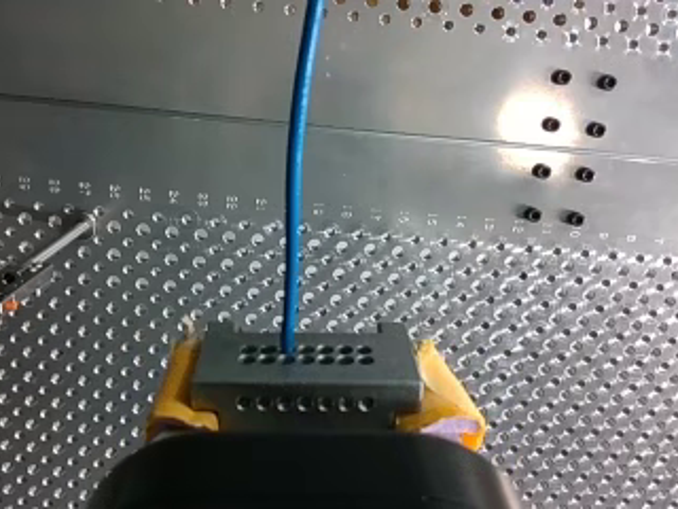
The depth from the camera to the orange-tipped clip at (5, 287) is 0.300 m.
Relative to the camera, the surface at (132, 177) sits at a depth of 0.426 m.
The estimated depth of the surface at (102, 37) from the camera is 0.401 m.
